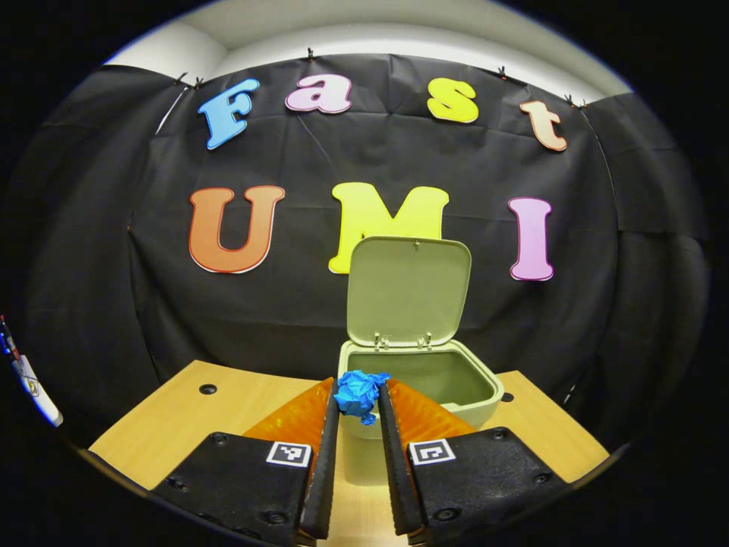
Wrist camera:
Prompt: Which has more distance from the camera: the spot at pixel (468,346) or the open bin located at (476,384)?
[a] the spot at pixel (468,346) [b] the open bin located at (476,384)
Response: a

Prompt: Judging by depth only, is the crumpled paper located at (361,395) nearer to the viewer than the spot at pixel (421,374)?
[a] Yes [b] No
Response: a

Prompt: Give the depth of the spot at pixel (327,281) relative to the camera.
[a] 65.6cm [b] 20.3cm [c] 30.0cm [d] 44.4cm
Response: a

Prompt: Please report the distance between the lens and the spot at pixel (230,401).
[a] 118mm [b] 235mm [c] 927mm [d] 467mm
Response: d

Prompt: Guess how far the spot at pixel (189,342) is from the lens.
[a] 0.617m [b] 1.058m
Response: a

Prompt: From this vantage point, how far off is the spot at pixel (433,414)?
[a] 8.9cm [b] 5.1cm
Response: a

